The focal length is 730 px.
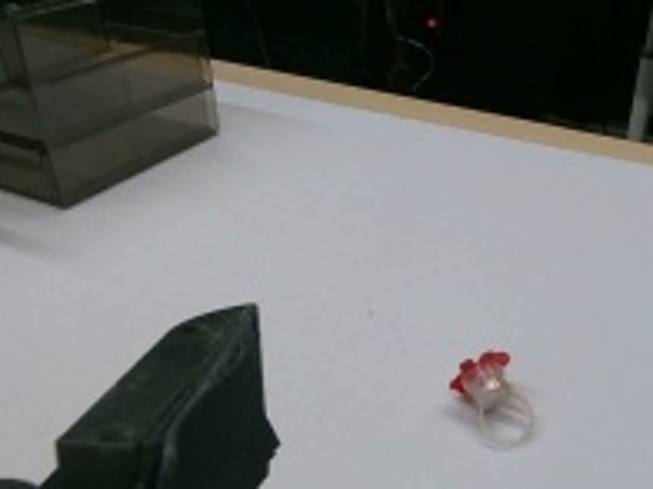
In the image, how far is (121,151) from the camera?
45.4 cm

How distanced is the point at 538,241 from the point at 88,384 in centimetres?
22.6

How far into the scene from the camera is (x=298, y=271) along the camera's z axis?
0.361 m

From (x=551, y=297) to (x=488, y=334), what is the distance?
0.141 feet

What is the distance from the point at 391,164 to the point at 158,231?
151 millimetres

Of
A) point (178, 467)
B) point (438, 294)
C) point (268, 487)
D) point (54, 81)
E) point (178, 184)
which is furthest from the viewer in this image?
point (178, 184)

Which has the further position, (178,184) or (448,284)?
(178,184)

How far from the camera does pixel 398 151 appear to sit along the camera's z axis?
48.6 centimetres

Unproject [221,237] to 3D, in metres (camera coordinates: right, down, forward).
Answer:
(-0.053, -0.003, 0.394)

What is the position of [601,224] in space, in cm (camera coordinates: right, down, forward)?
(15.2, -1.2, 38.6)

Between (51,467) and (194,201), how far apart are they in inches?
8.06

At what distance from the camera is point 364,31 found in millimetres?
1825

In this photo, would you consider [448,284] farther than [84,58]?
No

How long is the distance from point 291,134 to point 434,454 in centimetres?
31.7

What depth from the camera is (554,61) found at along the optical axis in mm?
1740

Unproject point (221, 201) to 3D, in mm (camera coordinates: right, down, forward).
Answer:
(-57, -24, 431)

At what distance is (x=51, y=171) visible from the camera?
1.375ft

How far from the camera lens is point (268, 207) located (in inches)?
16.64

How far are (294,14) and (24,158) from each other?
1.495m

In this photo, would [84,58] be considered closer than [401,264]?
No

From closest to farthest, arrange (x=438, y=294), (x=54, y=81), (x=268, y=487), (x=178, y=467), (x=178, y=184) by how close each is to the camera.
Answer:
(x=178, y=467)
(x=268, y=487)
(x=438, y=294)
(x=54, y=81)
(x=178, y=184)

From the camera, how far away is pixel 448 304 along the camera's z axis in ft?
1.077

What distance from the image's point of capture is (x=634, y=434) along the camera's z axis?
0.246 meters
